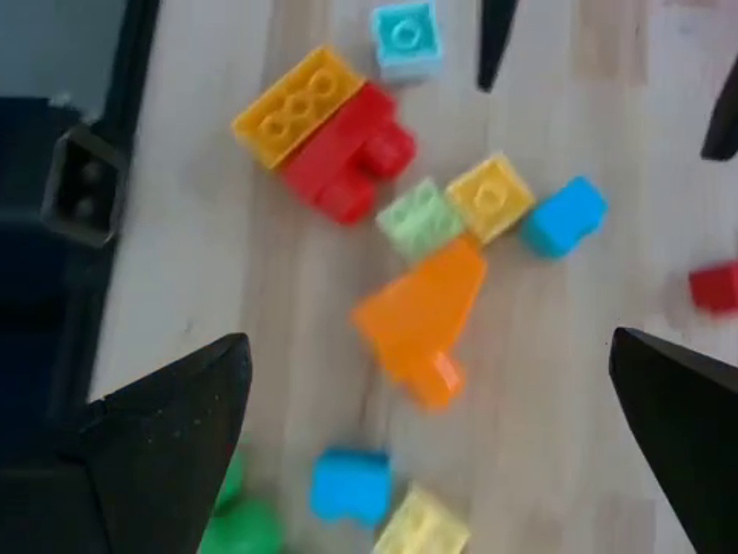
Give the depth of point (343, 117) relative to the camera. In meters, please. About 0.236 meters.
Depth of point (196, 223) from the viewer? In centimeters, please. The camera is 26.2 centimeters from point (196, 223).
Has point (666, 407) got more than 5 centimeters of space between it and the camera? yes
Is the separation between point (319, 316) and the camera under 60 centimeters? yes
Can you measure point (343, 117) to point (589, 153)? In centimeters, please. My estimate is 13.1 centimeters.
